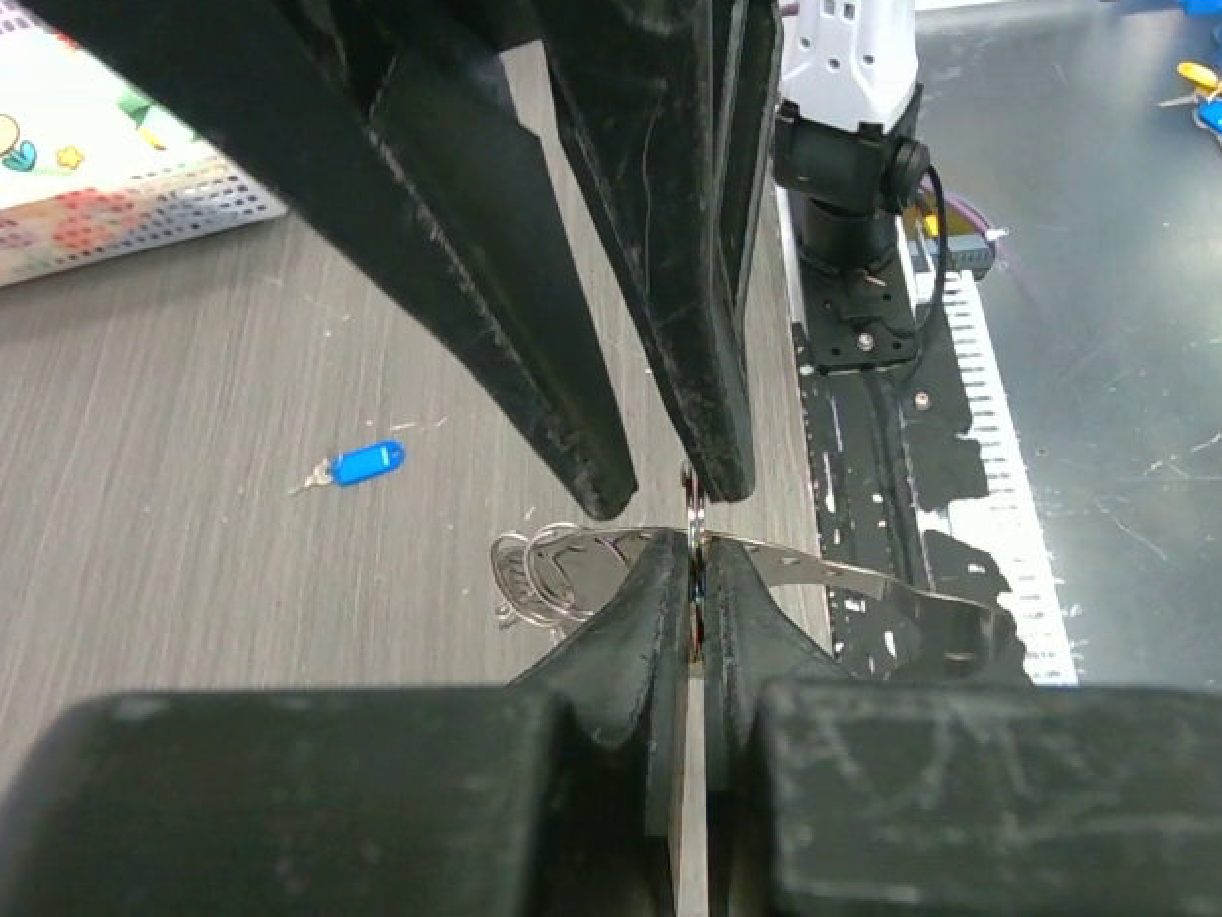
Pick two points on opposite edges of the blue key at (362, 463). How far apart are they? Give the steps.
True span: about 5.0 cm
Endpoints: (330, 475), (403, 450)
Span in the image = sqrt((403 - 330)^2 + (475 - 450)^2) = 77 px
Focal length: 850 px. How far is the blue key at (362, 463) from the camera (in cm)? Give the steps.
Depth = focal length * true span / span in the image = 850 * 5.0 / 77 = 55.2 cm
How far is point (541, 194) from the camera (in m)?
0.13
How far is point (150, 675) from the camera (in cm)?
50.4
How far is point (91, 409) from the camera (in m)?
0.60
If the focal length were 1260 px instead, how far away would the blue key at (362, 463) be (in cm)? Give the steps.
Depth = focal length * true span / span in the image = 1260 * 5.0 / 77 = 81.8 cm
